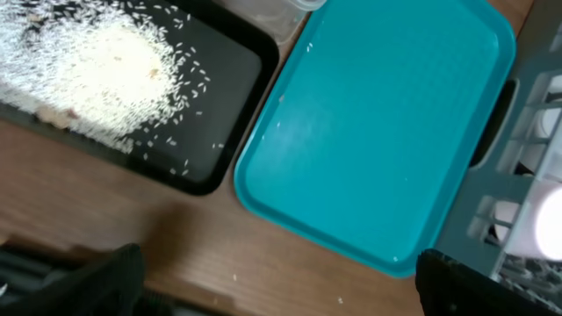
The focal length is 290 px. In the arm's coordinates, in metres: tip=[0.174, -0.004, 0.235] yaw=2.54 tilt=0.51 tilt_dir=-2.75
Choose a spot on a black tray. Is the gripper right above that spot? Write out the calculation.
Black tray: at (237, 49)
Going straight down, the gripper lands at: (220, 181)
Error right in the image ~ 0.020 m
Error up in the image ~ 0.152 m
Image right, in the arm's axes = (cos(yaw), sin(yaw)) = (cos(2.54), sin(2.54)) = (-0.824, 0.566)
Image up, in the arm's axes = (-sin(yaw), cos(yaw)) = (-0.566, -0.824)
Move = error right * image right + error up * image up = 0.020 * (-0.824, 0.566) + 0.152 * (-0.566, -0.824) = (-0.103, -0.114) m
New position = tip + move = (0.174, -0.004) + (-0.103, -0.114) = (0.071, -0.118) m
Distance to move = sqrt((-0.103)**2 + (-0.114)**2) = 0.154 m
Lined up (within 0.02 m)? 0.154 >= 0.02, so no
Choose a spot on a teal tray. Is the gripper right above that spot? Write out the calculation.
Teal tray: at (352, 166)
Going straight down, the gripper lands at: (220, 181)
Error right in the image ~ 0.173 m
Error up in the image ~ 0.015 m
Image right, in the arm's axes = (cos(yaw), sin(yaw)) = (cos(2.54), sin(2.54)) = (-0.824, 0.566)
Image up, in the arm's axes = (-sin(yaw), cos(yaw)) = (-0.566, -0.824)
Move = error right * image right + error up * image up = 0.173 * (-0.824, 0.566) + 0.015 * (-0.566, -0.824) = (-0.151, 0.086) m
New position = tip + move = (0.174, -0.004) + (-0.151, 0.086) = (0.023, 0.082) m
Distance to move = sqrt((-0.151)**2 + 0.086**2) = 0.174 m
Lined up (within 0.02 m)? 0.174 >= 0.02, so no
